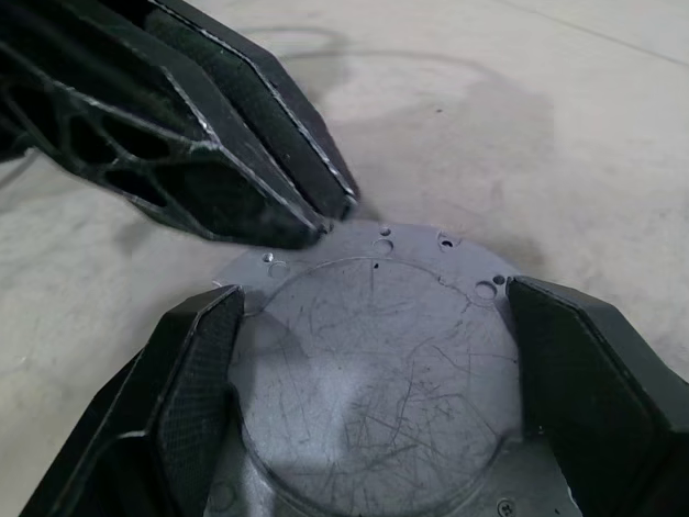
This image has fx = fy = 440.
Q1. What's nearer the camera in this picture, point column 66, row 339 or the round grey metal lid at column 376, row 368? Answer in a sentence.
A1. The round grey metal lid at column 376, row 368 is closest.

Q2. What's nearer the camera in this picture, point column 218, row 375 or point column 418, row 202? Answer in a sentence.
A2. Point column 218, row 375 is closest.

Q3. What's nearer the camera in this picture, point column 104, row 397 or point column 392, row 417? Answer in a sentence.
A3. Point column 104, row 397 is closest.

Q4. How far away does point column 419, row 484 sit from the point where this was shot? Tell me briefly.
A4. 3.0 inches or so.

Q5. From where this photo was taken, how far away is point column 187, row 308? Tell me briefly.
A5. Estimated at 3.2 inches.

